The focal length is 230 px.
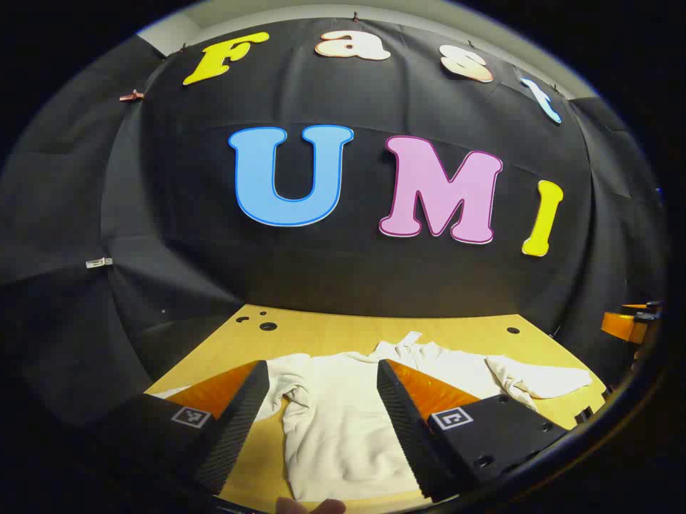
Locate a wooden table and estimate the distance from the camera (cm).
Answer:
(325, 332), 62.6 cm

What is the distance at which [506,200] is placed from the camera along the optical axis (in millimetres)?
536

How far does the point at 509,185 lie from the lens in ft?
1.70

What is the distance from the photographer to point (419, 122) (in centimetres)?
48.0

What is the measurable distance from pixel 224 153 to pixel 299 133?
22.6cm

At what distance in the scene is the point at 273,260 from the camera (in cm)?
66.7

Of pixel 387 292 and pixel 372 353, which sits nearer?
pixel 372 353

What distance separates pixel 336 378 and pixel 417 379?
0.38m

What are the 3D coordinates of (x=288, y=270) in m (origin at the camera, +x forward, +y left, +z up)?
(0.682, 0.166, -0.048)

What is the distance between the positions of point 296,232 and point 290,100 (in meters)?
0.43

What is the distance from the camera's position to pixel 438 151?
20.03 inches

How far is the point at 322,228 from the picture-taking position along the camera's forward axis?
0.62m

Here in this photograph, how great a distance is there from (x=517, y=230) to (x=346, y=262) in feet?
1.83

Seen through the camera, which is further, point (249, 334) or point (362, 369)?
point (249, 334)

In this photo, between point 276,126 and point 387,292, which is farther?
point 387,292

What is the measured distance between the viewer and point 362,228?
24.11 inches

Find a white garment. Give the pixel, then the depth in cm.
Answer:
(339, 428), 27.9 cm

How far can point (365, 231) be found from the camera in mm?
616

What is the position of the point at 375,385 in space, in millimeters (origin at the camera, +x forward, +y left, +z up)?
(403, -74, -303)
